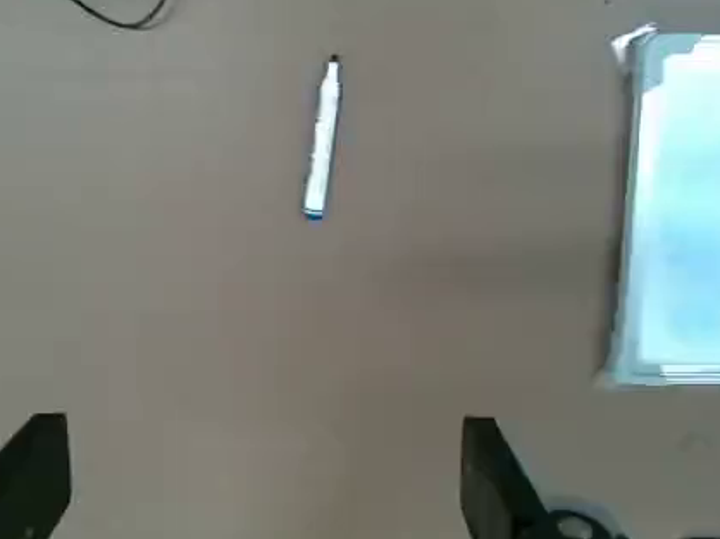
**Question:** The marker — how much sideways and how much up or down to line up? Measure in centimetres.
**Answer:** Right by 1.4 cm; up by 5.6 cm.

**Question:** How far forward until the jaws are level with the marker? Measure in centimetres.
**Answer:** 41.2 cm.

